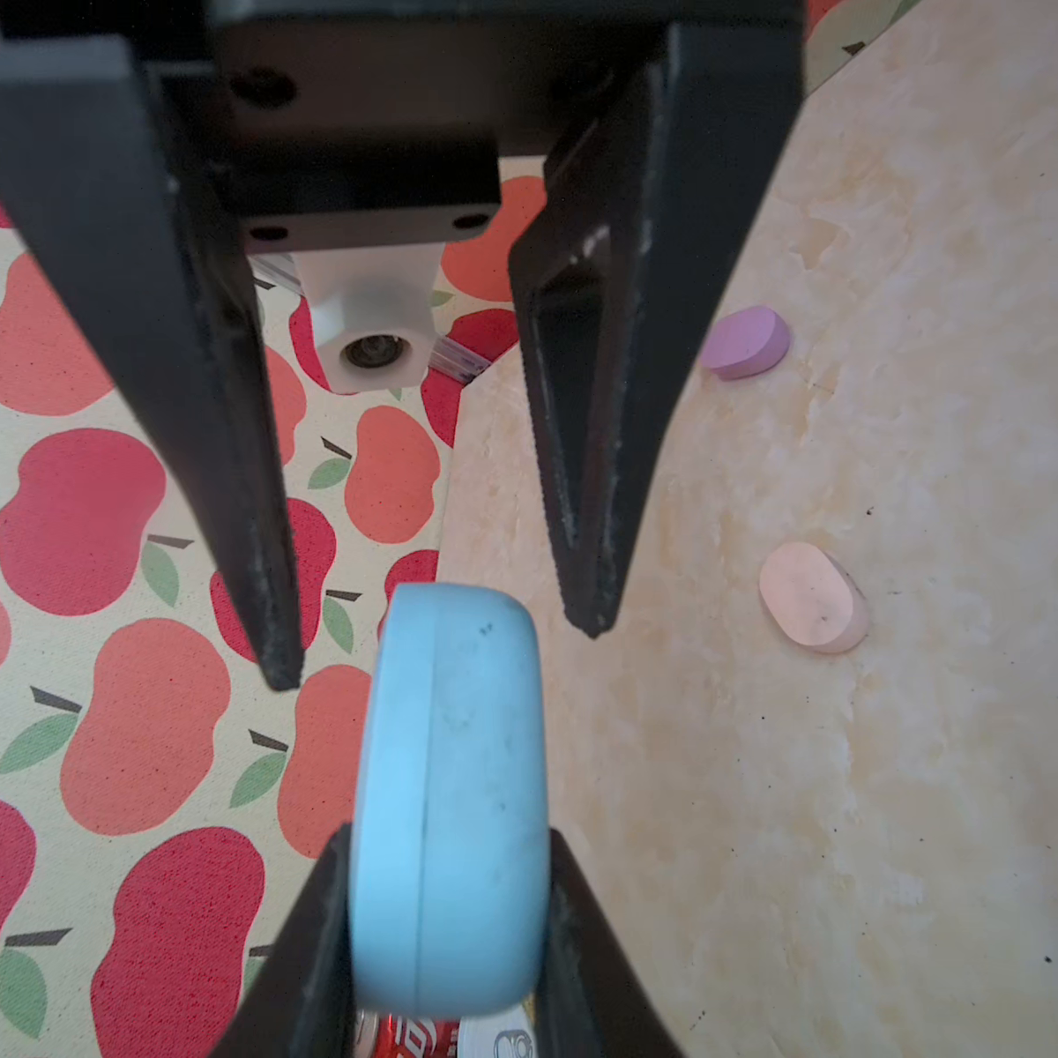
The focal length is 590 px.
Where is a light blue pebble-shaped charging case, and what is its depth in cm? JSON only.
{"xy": [452, 799], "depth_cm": 8.1}
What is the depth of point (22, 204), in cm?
6.1
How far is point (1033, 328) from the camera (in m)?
0.292
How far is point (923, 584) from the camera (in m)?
0.297
